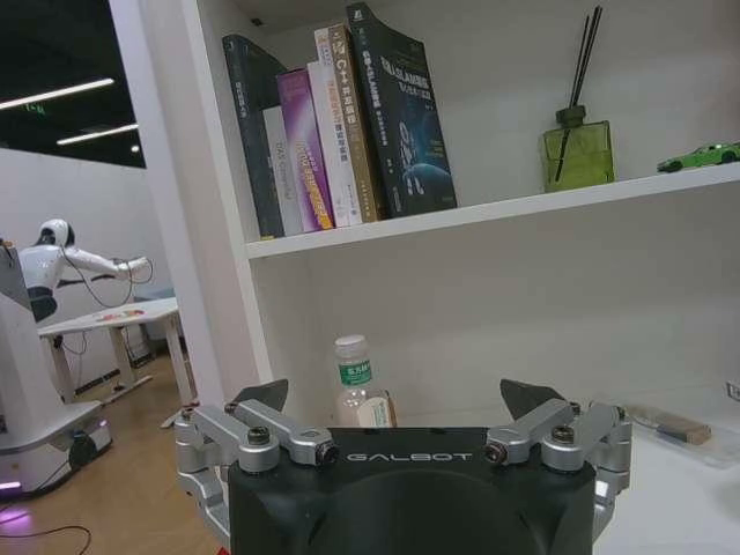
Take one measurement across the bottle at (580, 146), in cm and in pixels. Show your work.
Physical size ≈ 9.2 cm
Edges: (543, 150), (610, 144)
Apparent size = √((610 - 543)² + (150 - 144)²) = 67 px
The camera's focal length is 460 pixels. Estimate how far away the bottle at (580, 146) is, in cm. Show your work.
Depth = focal length · physical size / apparent size = 460 · 9.2 / 67 = 63.2 cm
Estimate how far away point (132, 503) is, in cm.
213.1
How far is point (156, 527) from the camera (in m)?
1.914
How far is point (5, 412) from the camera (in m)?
2.326
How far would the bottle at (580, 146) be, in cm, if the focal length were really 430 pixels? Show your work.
Depth = focal length · physical size / apparent size = 430 · 9.2 / 67 = 59.0 cm
